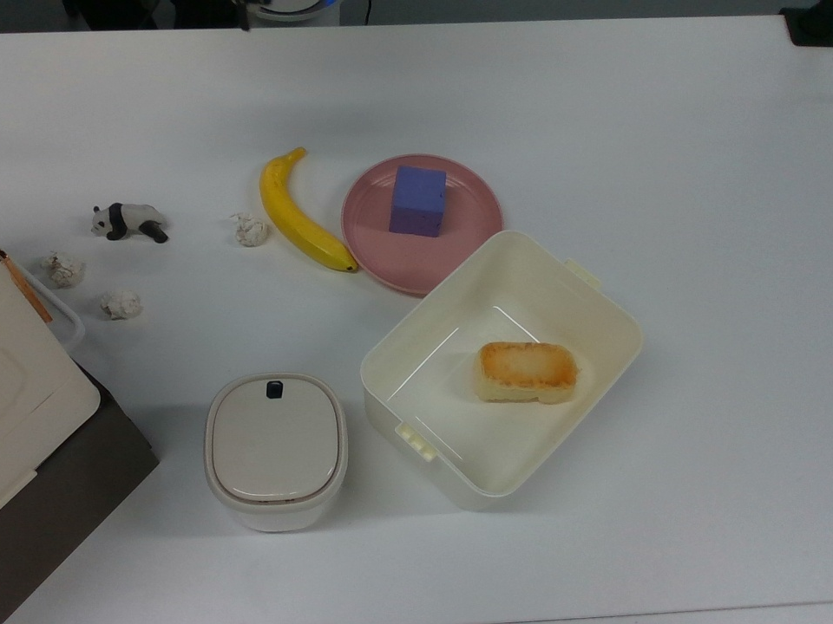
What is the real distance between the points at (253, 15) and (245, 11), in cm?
0.8
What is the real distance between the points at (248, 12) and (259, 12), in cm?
1.4
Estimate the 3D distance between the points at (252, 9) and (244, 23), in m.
0.019
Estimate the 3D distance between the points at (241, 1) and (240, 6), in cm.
1.0
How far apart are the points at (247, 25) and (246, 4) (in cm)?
3.1
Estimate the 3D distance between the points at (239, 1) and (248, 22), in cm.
3.1
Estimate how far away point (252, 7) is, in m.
0.661
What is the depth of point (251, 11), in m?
0.669
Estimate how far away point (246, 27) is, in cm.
68.5
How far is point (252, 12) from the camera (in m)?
0.669
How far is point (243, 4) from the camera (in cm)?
65.4
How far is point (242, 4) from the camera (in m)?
0.654
